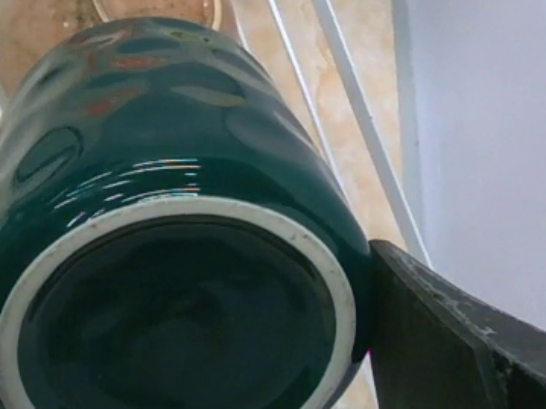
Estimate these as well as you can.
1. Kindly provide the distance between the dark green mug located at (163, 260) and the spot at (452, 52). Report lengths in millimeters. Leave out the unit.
440
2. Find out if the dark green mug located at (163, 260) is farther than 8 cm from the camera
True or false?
true
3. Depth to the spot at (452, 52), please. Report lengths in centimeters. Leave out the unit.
51.0
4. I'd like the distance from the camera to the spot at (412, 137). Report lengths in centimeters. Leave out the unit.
50.6
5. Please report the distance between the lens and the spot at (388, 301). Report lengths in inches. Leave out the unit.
5.3
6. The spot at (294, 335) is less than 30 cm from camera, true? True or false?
true
